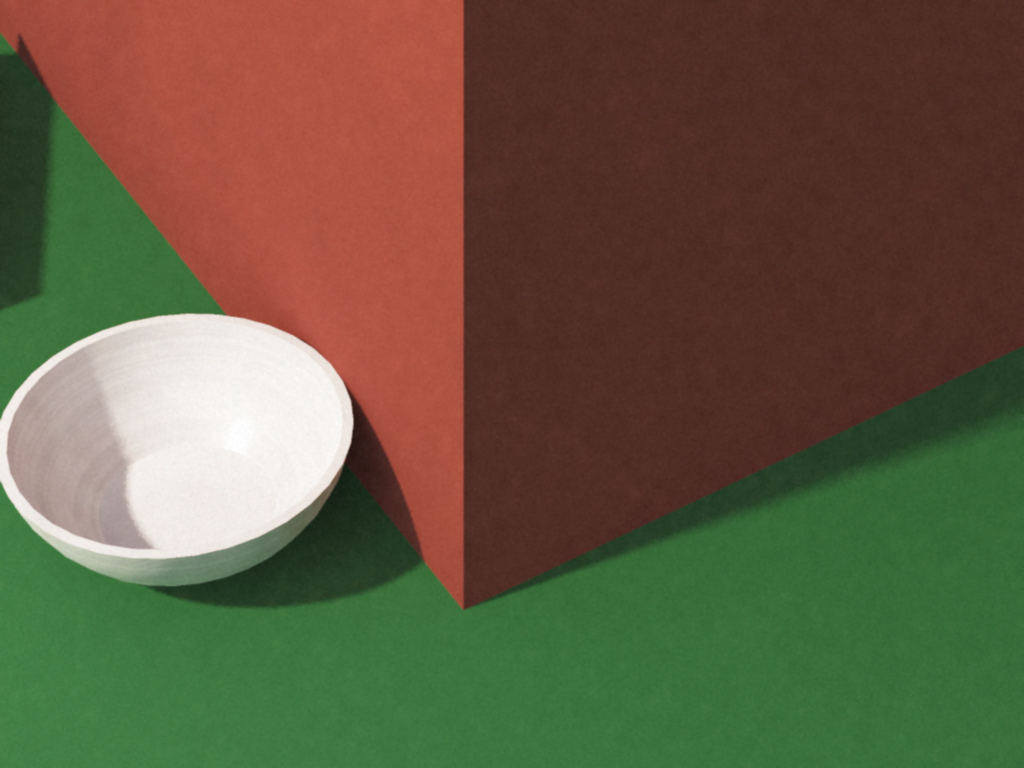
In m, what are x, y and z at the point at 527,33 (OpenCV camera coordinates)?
(0.003, -0.075, 0.378)

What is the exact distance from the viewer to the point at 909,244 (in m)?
0.507

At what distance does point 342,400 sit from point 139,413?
7.0 centimetres

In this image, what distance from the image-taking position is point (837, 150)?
46.2 centimetres

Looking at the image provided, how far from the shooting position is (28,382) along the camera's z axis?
504 millimetres

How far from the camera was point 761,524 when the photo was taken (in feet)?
1.698

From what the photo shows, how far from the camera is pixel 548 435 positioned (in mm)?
466

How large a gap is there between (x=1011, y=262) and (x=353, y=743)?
0.250 meters

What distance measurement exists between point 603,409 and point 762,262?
0.058m

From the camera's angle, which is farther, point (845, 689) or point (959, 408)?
point (959, 408)

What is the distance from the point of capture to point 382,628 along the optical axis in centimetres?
48.6

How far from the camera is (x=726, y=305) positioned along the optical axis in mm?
475

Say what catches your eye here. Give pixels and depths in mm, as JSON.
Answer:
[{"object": "bowl", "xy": [176, 447], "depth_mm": 531}]

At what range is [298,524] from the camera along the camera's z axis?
474 mm

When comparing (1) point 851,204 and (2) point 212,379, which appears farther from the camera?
(2) point 212,379

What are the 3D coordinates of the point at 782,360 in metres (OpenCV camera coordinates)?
(0.077, -0.007, 0.506)

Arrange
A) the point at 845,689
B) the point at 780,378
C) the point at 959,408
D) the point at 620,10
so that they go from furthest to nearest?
1. the point at 959,408
2. the point at 780,378
3. the point at 845,689
4. the point at 620,10

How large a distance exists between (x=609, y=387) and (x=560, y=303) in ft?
0.132
